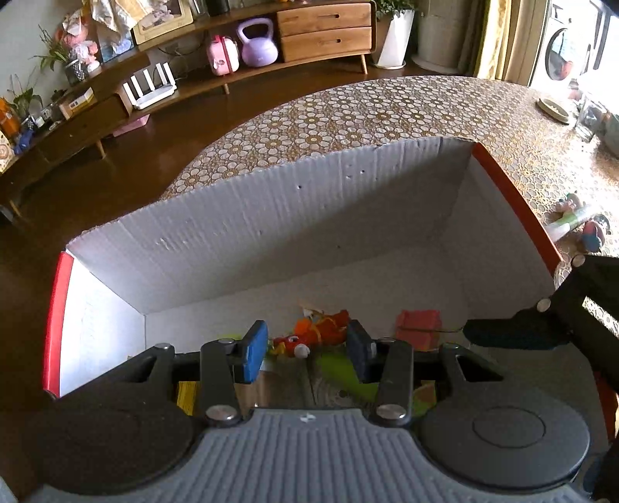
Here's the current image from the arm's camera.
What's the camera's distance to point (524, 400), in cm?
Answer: 5.0 centimetres
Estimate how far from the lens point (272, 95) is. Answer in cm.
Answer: 135.3 centimetres
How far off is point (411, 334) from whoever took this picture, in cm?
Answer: 18.5 centimetres
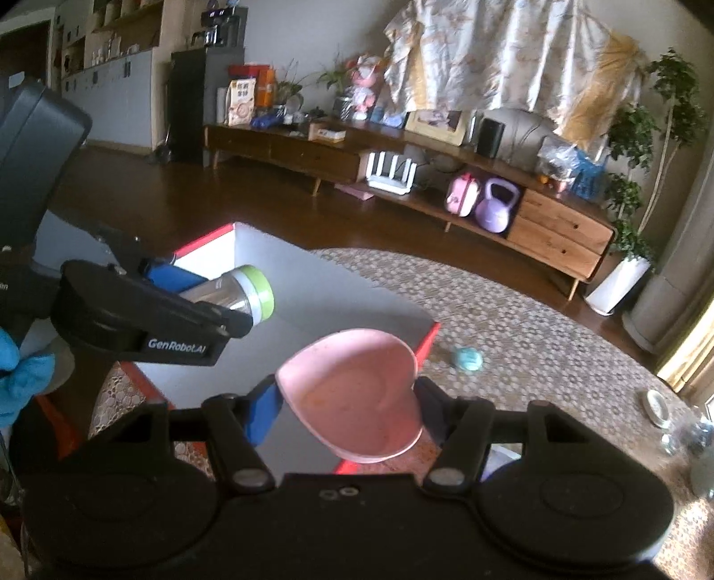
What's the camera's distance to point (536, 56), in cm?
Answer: 108.0 centimetres
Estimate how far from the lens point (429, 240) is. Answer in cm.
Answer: 170.9 centimetres
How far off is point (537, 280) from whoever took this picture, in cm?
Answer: 158.6 centimetres
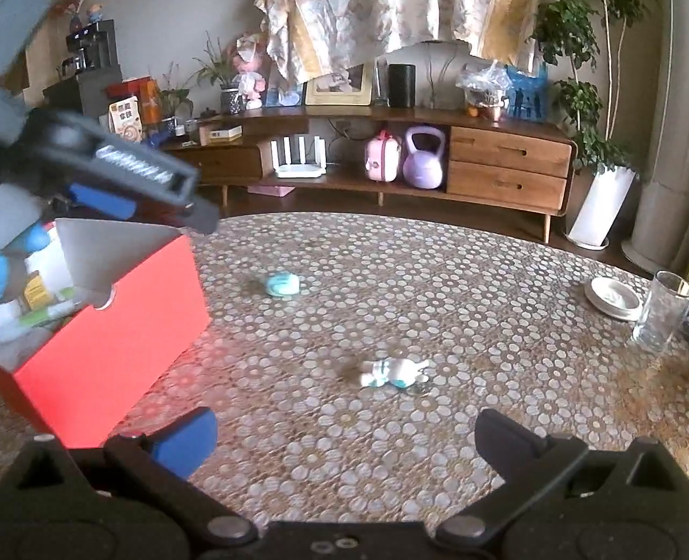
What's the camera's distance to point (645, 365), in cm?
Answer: 32.4 centimetres
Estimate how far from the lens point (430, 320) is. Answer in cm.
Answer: 40.2 centimetres
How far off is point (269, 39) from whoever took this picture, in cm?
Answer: 162.4 centimetres
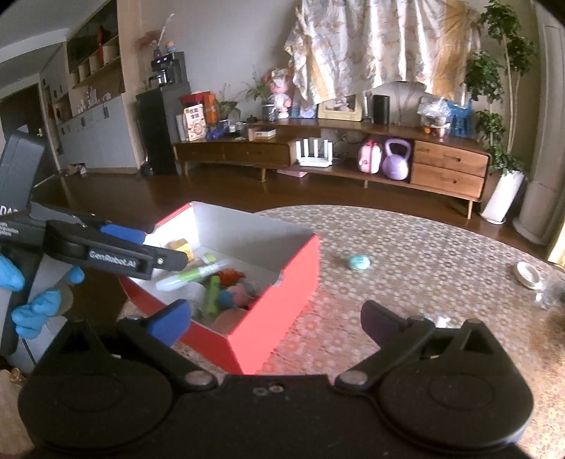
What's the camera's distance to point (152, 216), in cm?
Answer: 181.1 centimetres
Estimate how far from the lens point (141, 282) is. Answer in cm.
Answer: 45.5 centimetres
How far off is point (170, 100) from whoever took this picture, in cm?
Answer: 200.8 centimetres
